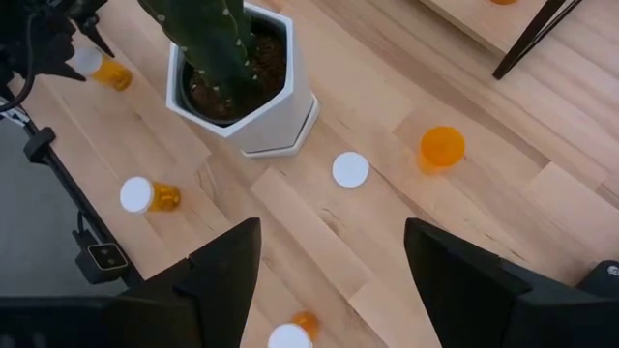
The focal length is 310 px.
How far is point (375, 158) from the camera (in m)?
0.391
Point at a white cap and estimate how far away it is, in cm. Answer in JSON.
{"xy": [136, 191], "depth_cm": 38.5}
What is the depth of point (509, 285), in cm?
6.1
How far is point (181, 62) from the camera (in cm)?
31.6
